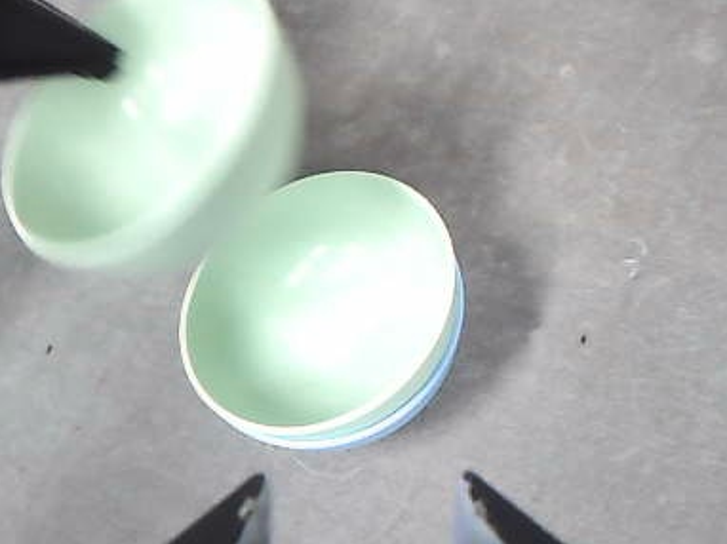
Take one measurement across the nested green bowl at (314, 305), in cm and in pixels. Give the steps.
True size: about 12.9 cm
Edge pixels: (225, 420), (435, 210)
Size in the image = sqrt((435 - 225)^2 + (420 - 210)^2) = 297 px
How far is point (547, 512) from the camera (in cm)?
39.5
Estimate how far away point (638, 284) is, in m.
0.425
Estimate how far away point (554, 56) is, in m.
0.495
